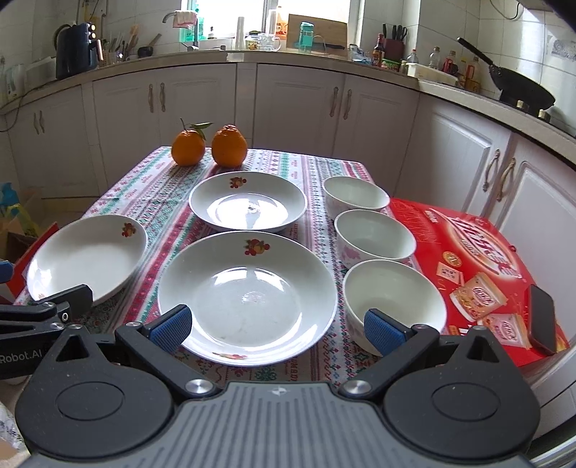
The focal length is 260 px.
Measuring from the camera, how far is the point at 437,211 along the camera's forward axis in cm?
52.4

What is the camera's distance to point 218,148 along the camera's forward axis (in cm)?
52.7

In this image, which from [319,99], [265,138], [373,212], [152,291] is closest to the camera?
[152,291]

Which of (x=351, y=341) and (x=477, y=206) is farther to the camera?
(x=477, y=206)

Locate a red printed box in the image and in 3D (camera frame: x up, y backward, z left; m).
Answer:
[475,266], at (-0.035, -0.388, -0.355)

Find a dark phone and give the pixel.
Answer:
(543, 319)

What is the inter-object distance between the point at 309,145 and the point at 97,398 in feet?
4.099

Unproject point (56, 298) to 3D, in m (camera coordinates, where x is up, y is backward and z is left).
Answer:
(-0.030, -0.114, 0.129)

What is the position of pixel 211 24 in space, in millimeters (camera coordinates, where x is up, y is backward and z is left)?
(1348, -1167, 410)

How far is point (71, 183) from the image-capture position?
48.19 inches

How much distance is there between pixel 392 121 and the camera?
3.518 feet

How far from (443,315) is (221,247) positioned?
0.259 m

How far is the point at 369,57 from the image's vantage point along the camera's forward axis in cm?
122.2

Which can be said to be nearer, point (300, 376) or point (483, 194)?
point (300, 376)

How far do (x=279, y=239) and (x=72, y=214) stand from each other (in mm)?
1632

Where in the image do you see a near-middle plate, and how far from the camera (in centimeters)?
(246, 295), 28.6 centimeters

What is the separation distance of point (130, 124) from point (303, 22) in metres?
1.012

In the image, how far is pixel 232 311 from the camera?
26.7 centimetres

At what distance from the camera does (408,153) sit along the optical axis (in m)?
1.145

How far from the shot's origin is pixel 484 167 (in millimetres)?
624
